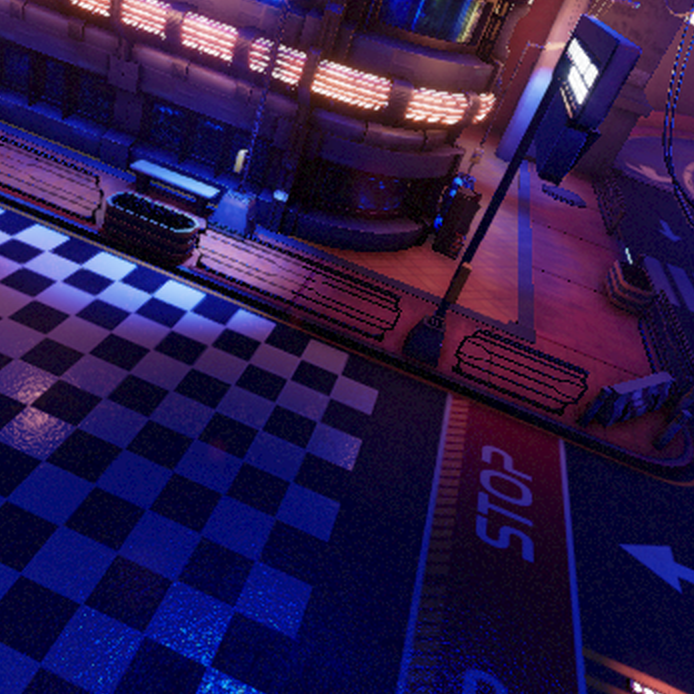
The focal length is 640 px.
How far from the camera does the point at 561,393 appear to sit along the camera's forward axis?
1505 cm

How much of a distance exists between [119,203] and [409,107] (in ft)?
24.5

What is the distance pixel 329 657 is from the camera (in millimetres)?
8495

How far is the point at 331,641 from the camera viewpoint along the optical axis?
8701 millimetres

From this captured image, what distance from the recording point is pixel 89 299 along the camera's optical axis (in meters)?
13.2

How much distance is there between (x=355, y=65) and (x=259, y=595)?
42.0ft

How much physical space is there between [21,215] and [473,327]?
11.9 meters

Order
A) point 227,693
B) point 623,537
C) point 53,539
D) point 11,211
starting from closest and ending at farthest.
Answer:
1. point 227,693
2. point 53,539
3. point 623,537
4. point 11,211

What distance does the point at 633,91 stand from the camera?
114 feet

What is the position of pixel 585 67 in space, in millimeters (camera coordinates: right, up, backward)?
(3073, 3692, -9209)

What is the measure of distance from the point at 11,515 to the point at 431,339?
31.7 feet

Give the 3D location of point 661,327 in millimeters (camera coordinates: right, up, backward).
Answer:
(9956, 569, -22383)

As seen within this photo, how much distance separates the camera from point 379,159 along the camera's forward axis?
17.6 metres

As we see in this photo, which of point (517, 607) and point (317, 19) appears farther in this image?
point (317, 19)

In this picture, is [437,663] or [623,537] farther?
[623,537]

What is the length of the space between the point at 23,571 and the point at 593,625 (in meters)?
8.77

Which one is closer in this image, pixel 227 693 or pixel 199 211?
pixel 227 693

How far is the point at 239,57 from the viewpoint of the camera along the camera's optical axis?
1569 cm

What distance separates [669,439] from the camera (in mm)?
15329

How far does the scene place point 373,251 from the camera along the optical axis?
19.4 metres

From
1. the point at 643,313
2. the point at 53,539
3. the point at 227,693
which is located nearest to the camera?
the point at 227,693

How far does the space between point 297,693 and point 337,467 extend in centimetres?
431

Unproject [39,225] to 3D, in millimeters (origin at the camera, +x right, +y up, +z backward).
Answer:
(-7575, 2974, -14929)
